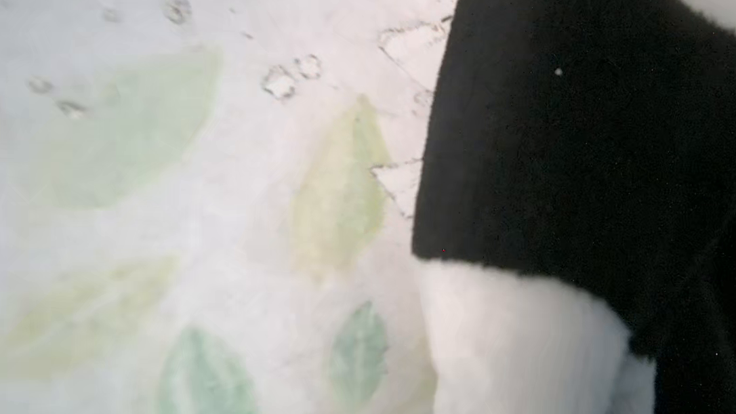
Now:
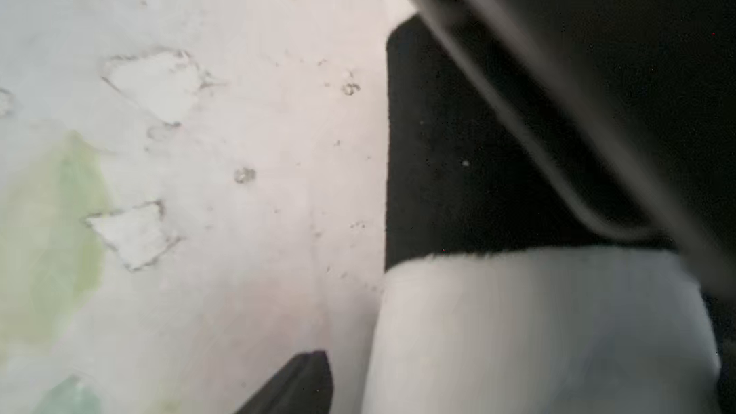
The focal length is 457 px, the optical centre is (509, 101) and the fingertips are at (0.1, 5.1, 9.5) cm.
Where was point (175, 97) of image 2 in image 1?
[432, 66]
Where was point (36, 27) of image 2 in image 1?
[334, 2]
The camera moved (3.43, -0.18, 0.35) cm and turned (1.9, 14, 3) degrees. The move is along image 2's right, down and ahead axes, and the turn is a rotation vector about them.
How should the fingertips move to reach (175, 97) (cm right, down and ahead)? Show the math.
Same point in image 1: (432, 66)
Lens distortion: small
With the camera's turn undone = (432, 66) rotated by (-1.9, -14, -3) degrees = (308, 87)
Disparity in x = 308 - 175 = 133 px
Pixels from centre = 308 - 509 = -201 px
Depth = (focal length * move right - pixels from centre * move ahead) / disparity = (457 * 3.43 - (-201) * 0.35) / 133 = (1567.51 - (-70.35)) / 133 = 1637.86 / 133 = 12.3 cm
Right of the camera = (x - centre x) * depth / focal length = (175 - 509) * 12.3 / 457 = -9.0 cm
Down from the camera = (y - centre y) * depth / focal length = (97 - 101) * 12.3 / 457 = -0.1 cm
From the fingertips = (right, down, depth) - fingertips = (-9.0, -0.1, 12.3) - (0.1, 5.1, 9.5) = (-9.1, -5.2, 2.8) cm
Between the fingers? no
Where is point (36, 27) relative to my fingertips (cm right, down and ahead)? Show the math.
Same point in image 1: (334, 2)
Lens distortion: small
With the camera's turn undone = (334, 2) rotated by (-1.9, -14, -3) degrees = (186, 19)
Disparity in x = 186 - 36 = 150 px
Pixels from centre = 186 - 509 = -323 px
Depth = (focal length * move right - pixels from centre * move ahead) / disparity = (457 * 3.43 - (-323) * 0.35) / 150 = (1567.51 - (-113.05)) / 150 = 1680.56 / 150 = 11.2 cm
Right of the camera = (x - centre x) * depth / focal length = (36 - 509) * 11.2 / 457 = -11.6 cm
Down from the camera = (y - centre y) * depth / focal length = (27 - 101) * 11.2 / 457 = -1.8 cm
From the fingertips = (right, down, depth) - fingertips = (-11.6, -1.8, 11.2) - (0.1, 5.1, 9.5) = (-11.7, -6.9, 1.7) cm
Between the fingers? no
